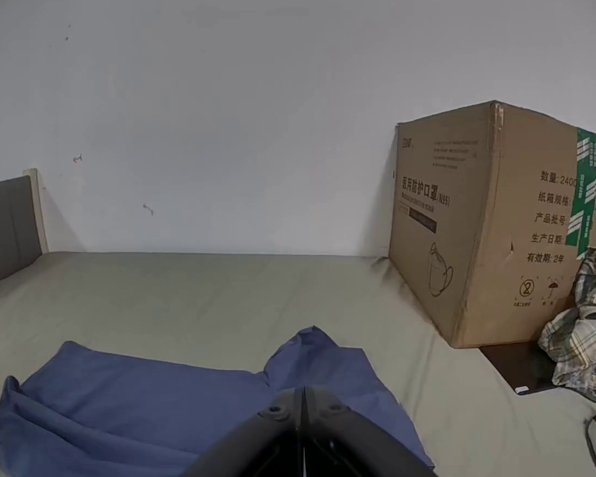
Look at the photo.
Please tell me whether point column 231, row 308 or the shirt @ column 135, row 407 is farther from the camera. point column 231, row 308
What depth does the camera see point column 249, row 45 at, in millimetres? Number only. 939
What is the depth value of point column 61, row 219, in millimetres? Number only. 1111
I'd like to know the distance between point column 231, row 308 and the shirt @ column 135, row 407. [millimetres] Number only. 358
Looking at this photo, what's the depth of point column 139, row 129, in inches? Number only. 40.2
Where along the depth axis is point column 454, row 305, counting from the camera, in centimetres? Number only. 58.2
